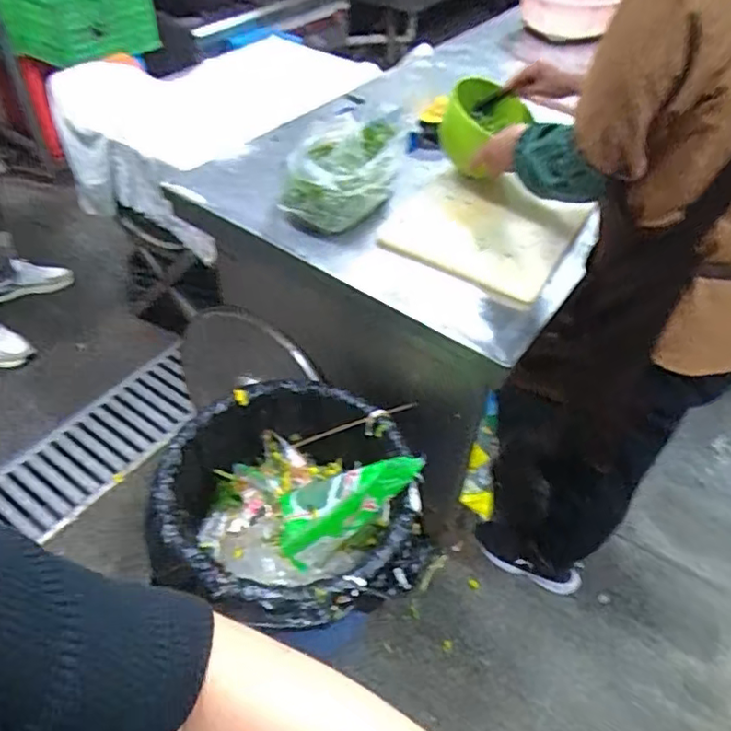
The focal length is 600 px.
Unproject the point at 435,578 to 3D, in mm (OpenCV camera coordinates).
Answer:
(174, 528, 1477)

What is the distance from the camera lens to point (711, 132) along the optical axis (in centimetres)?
70.0

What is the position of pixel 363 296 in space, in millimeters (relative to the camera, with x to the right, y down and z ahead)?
(-4, -120, 1048)

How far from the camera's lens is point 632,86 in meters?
0.718

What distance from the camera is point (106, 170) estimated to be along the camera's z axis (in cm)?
160.4

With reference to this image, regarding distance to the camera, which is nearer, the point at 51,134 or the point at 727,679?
the point at 727,679

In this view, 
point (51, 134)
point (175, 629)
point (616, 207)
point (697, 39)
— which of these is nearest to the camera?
point (175, 629)

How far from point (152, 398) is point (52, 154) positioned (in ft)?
4.299

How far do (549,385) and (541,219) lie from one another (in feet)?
1.524

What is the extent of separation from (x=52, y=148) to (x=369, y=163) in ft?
6.565

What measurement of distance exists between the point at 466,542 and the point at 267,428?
610 mm

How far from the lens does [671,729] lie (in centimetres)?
120.8

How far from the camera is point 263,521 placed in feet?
3.779

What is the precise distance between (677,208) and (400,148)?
1.465 feet

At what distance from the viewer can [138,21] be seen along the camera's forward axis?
6.935 feet

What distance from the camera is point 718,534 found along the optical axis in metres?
1.566

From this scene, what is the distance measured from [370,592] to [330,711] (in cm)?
65.4

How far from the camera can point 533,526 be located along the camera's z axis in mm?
1500

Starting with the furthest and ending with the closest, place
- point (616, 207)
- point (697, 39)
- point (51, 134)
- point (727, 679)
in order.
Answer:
point (51, 134) → point (727, 679) → point (616, 207) → point (697, 39)

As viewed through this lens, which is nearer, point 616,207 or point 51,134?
point 616,207

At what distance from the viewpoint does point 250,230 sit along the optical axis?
1107mm

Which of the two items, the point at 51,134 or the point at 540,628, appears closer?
the point at 540,628

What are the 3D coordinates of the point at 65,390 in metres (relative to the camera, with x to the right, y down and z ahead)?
(-0.962, 0.081, 1.915)
